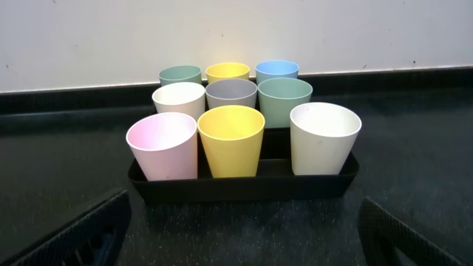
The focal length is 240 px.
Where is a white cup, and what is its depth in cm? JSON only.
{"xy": [324, 137], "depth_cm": 24.2}
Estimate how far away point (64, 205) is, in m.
0.30
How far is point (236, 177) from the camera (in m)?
0.27
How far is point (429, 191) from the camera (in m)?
0.29
